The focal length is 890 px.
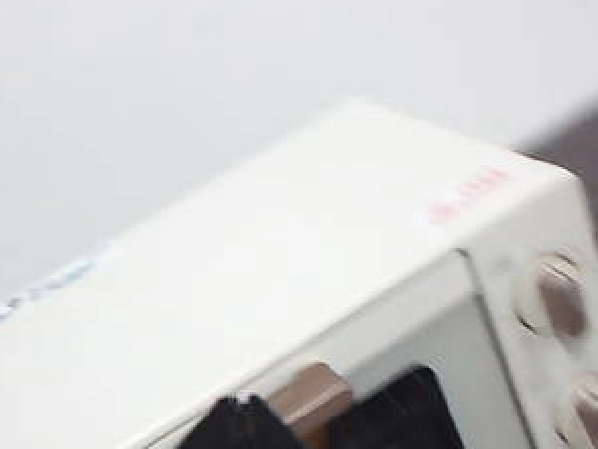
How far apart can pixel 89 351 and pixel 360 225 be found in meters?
0.150

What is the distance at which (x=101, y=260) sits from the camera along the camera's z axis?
53.1 centimetres

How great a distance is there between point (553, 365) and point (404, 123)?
16.0 cm

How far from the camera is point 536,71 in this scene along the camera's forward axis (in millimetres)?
888

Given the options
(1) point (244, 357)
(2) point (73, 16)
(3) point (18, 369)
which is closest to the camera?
(1) point (244, 357)

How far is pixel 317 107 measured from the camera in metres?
0.815

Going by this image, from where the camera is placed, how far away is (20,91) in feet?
2.357

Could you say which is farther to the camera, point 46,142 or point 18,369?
point 46,142

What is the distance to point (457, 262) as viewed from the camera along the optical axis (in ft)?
1.300

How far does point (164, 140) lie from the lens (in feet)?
2.534

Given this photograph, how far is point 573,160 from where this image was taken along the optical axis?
0.832 meters

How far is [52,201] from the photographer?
751 millimetres

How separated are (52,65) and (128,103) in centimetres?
7.0

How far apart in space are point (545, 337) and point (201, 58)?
1.425 ft

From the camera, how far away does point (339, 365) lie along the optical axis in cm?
39.1

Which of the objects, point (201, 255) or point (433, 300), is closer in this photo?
point (433, 300)

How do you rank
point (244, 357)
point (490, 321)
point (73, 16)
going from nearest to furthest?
1. point (244, 357)
2. point (490, 321)
3. point (73, 16)

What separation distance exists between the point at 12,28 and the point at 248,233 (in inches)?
13.31

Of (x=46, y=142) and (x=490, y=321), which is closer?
(x=490, y=321)

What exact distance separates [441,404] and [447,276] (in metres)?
0.068

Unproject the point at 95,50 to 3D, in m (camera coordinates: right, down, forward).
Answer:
(-0.168, -0.144, 0.730)

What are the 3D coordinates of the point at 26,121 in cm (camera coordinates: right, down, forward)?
(-22.5, -8.5, 72.7)

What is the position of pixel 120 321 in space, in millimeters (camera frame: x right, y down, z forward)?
(-92, 51, 457)
